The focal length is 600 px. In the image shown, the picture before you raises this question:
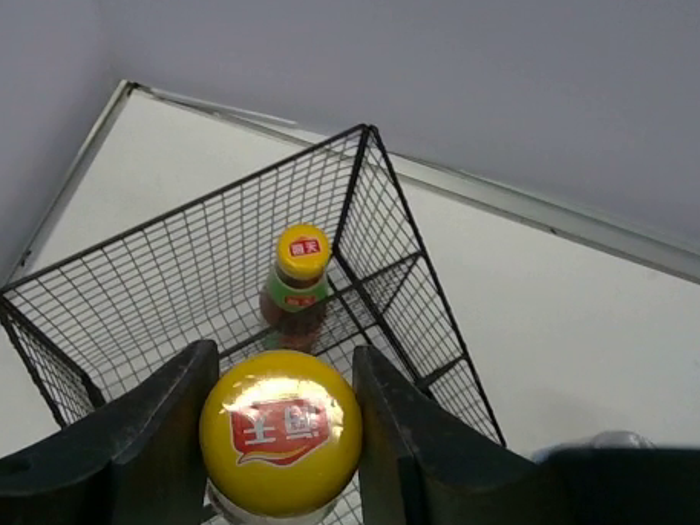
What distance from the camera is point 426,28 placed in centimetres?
53.5

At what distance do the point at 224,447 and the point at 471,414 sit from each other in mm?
474

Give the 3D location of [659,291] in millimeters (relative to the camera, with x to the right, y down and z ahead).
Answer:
(333, 32, 665)

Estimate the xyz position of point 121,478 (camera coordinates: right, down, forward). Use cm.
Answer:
(-2.8, 2.7, 7.0)

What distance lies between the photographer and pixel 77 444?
0.261 feet

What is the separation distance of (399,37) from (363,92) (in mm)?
88

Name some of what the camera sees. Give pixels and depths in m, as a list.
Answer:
- basket [134, 293]: 0.569 m
- red bottle [279, 440]: 0.111 m

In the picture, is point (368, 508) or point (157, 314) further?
point (157, 314)

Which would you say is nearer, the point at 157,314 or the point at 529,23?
the point at 529,23

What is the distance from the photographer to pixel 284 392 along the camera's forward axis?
0.114 meters

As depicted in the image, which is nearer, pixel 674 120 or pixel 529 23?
pixel 529 23

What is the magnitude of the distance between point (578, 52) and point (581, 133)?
10.0cm

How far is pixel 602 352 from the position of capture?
0.622 m

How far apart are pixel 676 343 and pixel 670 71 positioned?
0.288 m

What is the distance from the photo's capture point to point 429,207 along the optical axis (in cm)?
66.9

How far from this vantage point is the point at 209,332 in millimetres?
564

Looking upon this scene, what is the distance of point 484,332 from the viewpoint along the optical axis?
2.009ft

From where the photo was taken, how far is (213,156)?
65.5 cm
